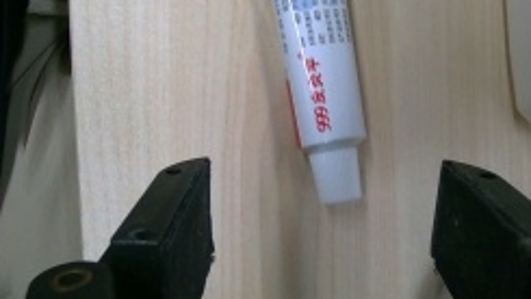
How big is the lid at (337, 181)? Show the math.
Real size ≈ 1.7 cm
Endpoints: (332, 149), (341, 202)
Size in the image = sqrt((341 - 332)^2 + (202 - 149)^2) = 54 px
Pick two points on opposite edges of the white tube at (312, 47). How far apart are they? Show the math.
Real size ≈ 2.1 cm
Endpoints: (285, 53), (353, 39)
Size in the image = sqrt((353 - 285)^2 + (53 - 39)^2) = 69 px
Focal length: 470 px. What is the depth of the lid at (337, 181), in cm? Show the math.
Depth = focal length * real size / size in the image = 470 * 1.7 / 54 = 14.8 cm
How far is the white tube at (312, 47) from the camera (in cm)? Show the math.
Depth = focal length * real size / size in the image = 470 * 2.1 / 69 = 14.3 cm
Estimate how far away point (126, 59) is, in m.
0.157
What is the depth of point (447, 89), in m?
0.160
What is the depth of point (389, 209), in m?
0.161
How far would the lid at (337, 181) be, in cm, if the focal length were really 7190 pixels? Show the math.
Depth = focal length * real size / size in the image = 7190 * 1.7 / 54 = 226.4 cm
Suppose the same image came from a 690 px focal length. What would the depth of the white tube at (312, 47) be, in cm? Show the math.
Depth = focal length * real size / size in the image = 690 * 2.1 / 69 = 21.0 cm
